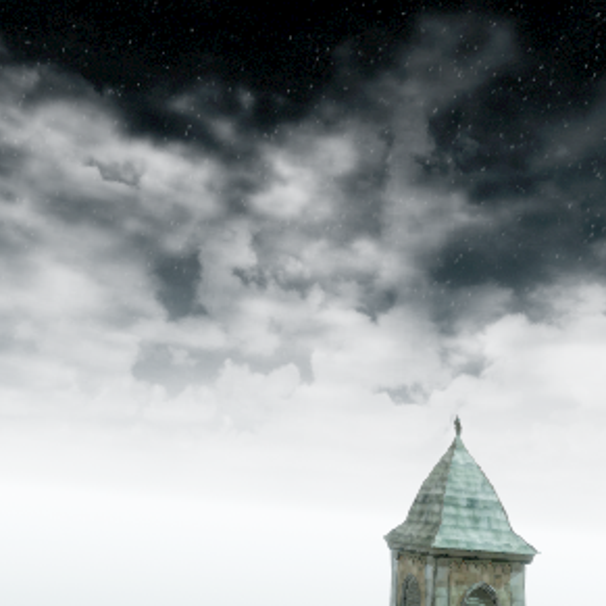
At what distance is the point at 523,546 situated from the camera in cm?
3330

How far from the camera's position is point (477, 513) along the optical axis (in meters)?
33.9

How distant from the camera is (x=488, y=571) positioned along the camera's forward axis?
3273cm

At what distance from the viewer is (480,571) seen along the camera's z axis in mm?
32617

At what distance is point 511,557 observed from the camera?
3296 centimetres

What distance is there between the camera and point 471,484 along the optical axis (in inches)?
1367

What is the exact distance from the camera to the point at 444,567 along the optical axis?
3219 centimetres

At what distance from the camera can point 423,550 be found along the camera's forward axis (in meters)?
32.8

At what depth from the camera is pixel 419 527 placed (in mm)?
34631
